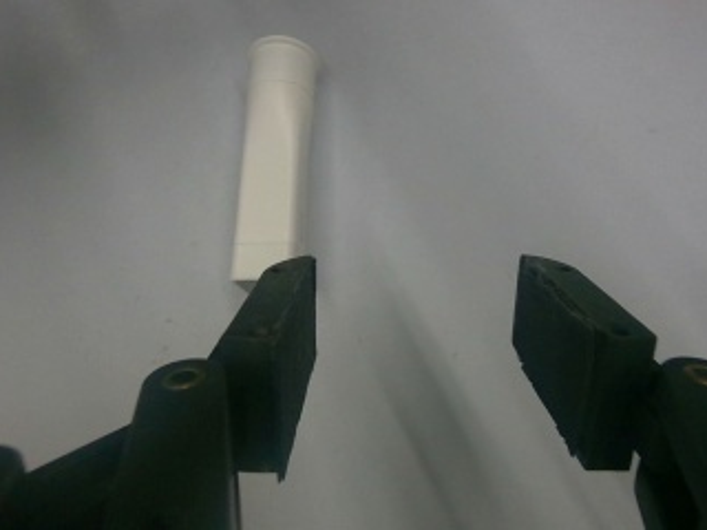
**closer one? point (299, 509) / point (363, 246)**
point (299, 509)

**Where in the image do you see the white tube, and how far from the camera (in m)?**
(277, 155), 0.163 metres

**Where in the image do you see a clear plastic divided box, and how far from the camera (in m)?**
not in frame

